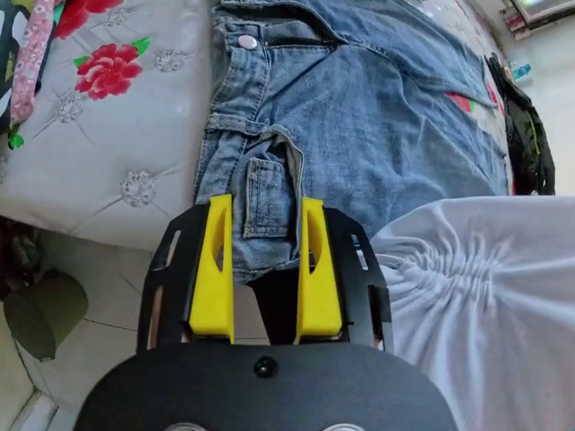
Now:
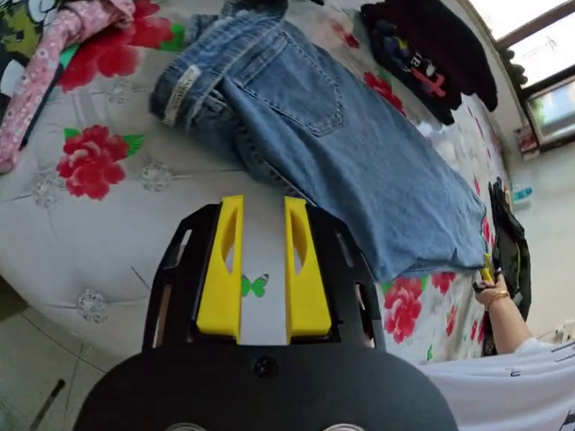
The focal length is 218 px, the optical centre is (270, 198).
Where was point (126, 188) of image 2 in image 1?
[145, 77]
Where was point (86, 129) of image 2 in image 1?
[94, 52]
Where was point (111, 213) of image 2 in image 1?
[137, 99]
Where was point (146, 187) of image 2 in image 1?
[164, 70]
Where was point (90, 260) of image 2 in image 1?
[126, 144]
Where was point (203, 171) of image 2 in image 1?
[210, 47]
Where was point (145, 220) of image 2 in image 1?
[170, 94]
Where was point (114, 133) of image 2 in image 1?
[121, 44]
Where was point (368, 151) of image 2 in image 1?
[351, 14]
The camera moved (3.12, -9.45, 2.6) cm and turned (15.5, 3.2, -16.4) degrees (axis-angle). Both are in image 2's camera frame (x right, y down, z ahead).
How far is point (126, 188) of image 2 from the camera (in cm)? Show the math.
Same point in image 1: (145, 77)
Lens distortion: too large to triangulate
Depth: about 17.8 cm
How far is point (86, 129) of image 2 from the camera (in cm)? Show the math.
Same point in image 1: (94, 52)
Lens distortion: too large to triangulate
Depth: about 16.9 cm
